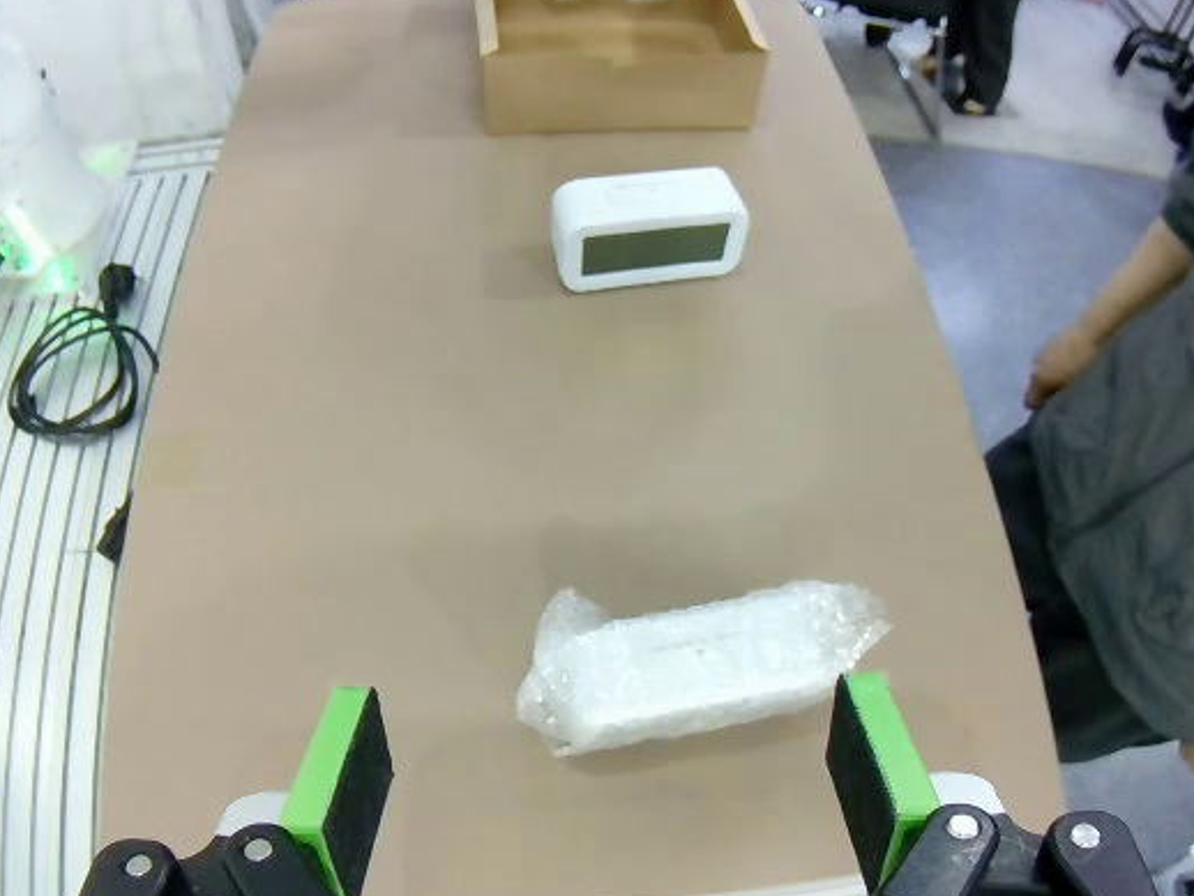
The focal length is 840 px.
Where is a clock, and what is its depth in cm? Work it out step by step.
Location: (664, 226)
Opposite edges: (554, 238), (746, 215)
Size in the image = sqrt((746 - 554)**2 + (238 - 215)**2) = 193 px
Real size ~ 13.8 cm
Distance = focal length * real size / size in the image = 840 * 13.8 / 193 = 60.1 cm
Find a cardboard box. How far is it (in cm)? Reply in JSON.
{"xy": [602, 65], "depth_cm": 64.0}
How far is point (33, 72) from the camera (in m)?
0.636
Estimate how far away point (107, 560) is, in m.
0.621
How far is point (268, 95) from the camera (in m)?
0.715
